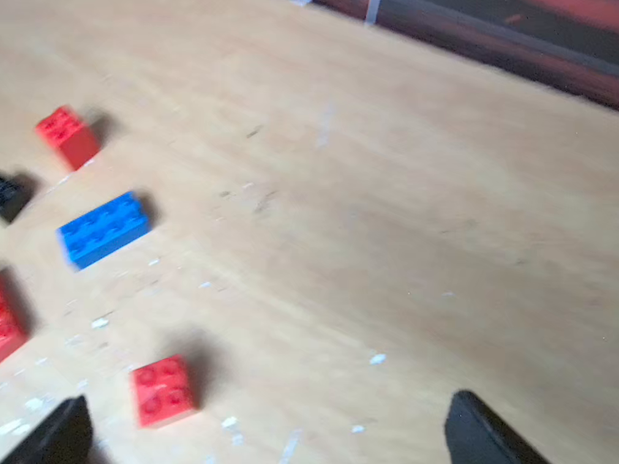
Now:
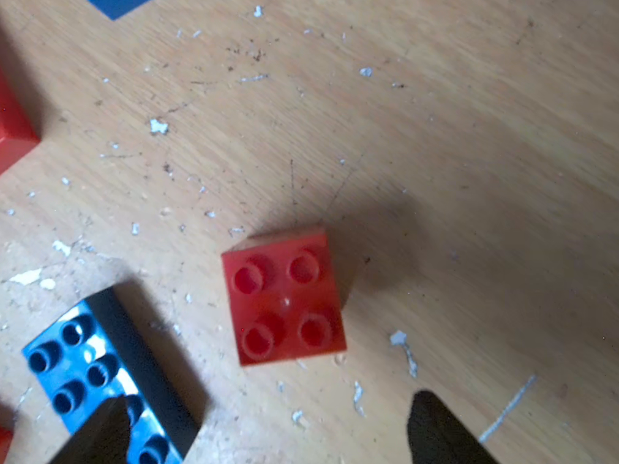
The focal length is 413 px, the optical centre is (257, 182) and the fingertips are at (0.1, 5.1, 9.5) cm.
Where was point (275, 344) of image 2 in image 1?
[157, 418]
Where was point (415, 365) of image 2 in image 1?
[239, 436]
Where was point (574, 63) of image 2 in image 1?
[293, 272]
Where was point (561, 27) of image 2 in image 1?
[286, 258]
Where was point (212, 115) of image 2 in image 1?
[130, 313]
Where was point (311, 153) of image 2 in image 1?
[181, 326]
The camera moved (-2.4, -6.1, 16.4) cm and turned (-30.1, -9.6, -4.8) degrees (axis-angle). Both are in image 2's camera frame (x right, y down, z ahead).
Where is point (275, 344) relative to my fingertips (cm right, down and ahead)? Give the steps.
Same point in image 1: (157, 418)
Lens distortion: small, but non-square pixels can throw off triangulation
Estimated depth ≈ 11.4 cm
Right of the camera ≈ 0.5 cm
Down from the camera ≈ 4.2 cm
Offset = (right, down, depth) - fingertips = (0.5, 4.2, 11.4) - (0.1, 5.1, 9.5) = (0.4, -0.9, 1.9) cm
Between the fingers? no
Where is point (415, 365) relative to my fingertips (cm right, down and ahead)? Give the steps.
Same point in image 1: (239, 436)
Lens distortion: small, but non-square pixels can throw off triangulation
Estimated depth ≈ 14.6 cm
Right of the camera ≈ 5.6 cm
Down from the camera ≈ 6.0 cm
Offset = (right, down, depth) - fingertips = (5.6, 6.0, 14.6) - (0.1, 5.1, 9.5) = (5.5, 0.9, 5.1) cm
Between the fingers? no
